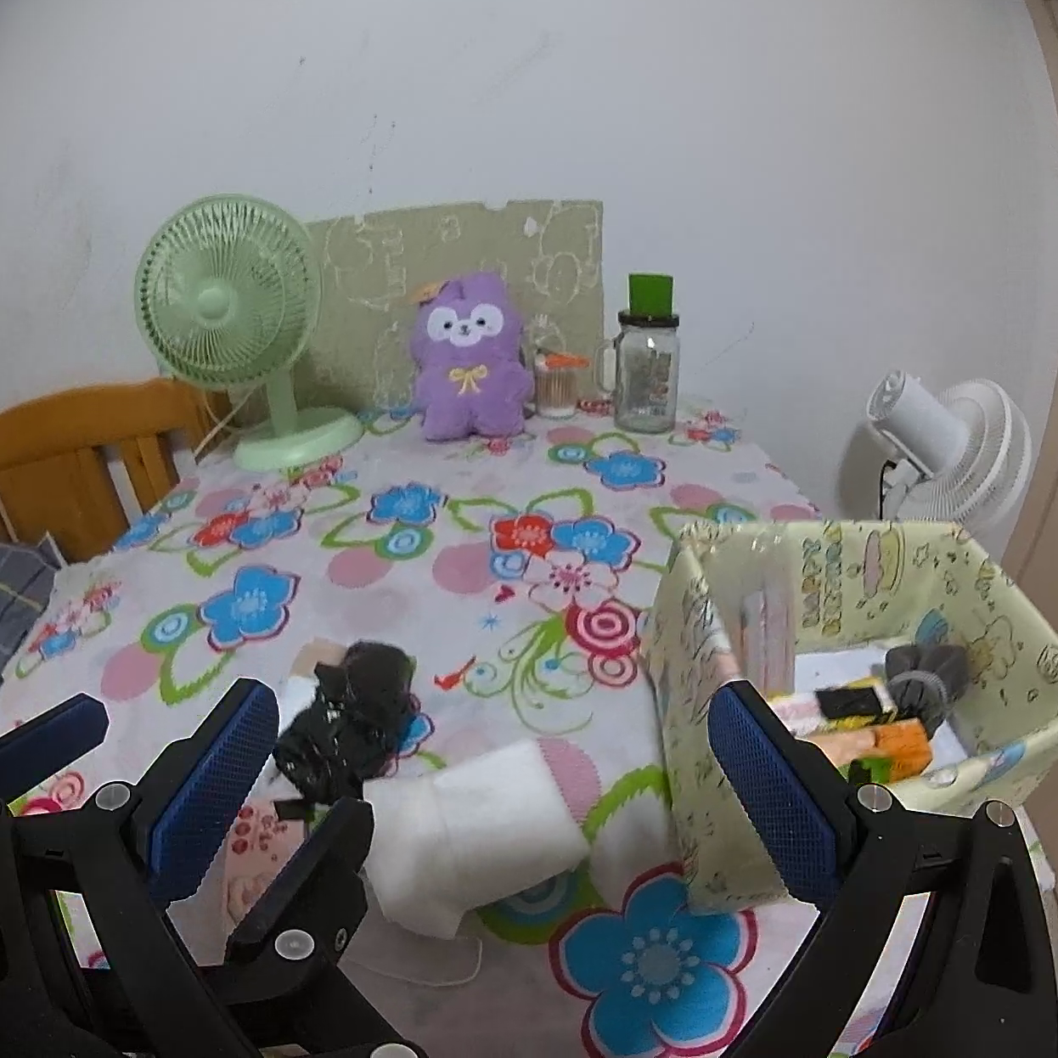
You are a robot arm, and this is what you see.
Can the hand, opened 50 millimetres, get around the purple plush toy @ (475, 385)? No
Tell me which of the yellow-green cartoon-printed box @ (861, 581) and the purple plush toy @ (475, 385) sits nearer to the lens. The yellow-green cartoon-printed box
